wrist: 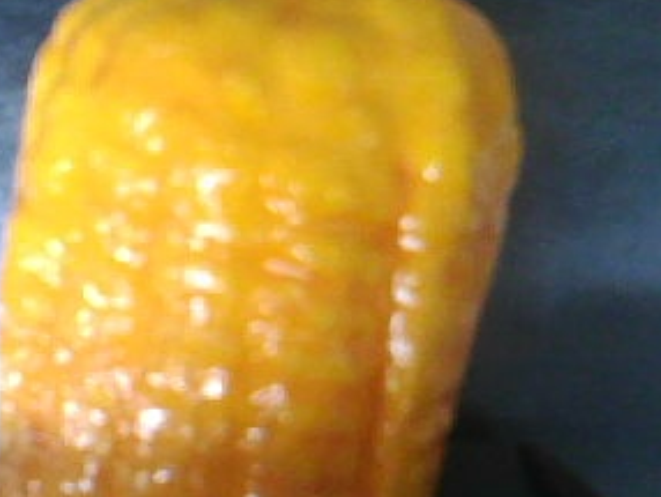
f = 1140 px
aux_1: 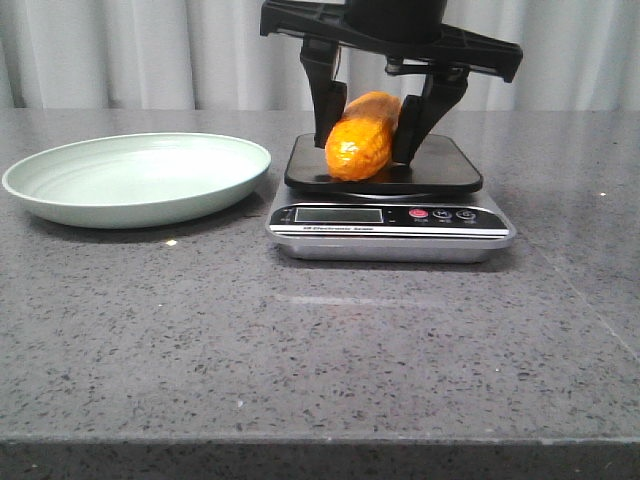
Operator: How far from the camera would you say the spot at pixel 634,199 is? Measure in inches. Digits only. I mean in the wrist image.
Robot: 5.1
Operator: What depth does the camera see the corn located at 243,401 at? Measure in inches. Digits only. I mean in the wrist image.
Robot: 3.6
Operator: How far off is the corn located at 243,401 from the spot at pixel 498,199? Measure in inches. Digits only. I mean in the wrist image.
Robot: 1.1
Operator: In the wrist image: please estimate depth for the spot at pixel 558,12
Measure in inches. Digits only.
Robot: 5.0
